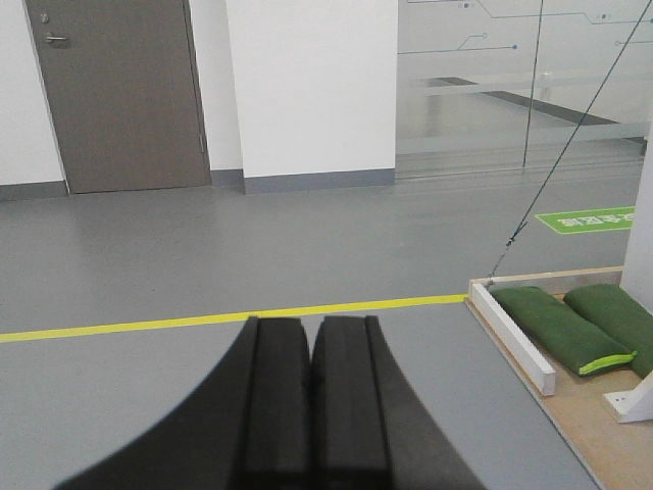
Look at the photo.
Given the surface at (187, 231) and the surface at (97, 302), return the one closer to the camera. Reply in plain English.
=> The surface at (97, 302) is closest.
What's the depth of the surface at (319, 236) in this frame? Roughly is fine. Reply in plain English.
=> Roughly 2.5 meters from the viewpoint.
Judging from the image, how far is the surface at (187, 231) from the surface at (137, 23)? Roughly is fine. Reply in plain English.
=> 1.3 meters
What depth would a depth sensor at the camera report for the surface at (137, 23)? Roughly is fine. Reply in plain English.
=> The depth is 3.0 meters.
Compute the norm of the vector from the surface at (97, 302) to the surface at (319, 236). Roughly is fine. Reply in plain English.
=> That's roughly 1.0 meters.
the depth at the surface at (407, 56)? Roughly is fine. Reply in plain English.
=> It's 3.0 meters away.
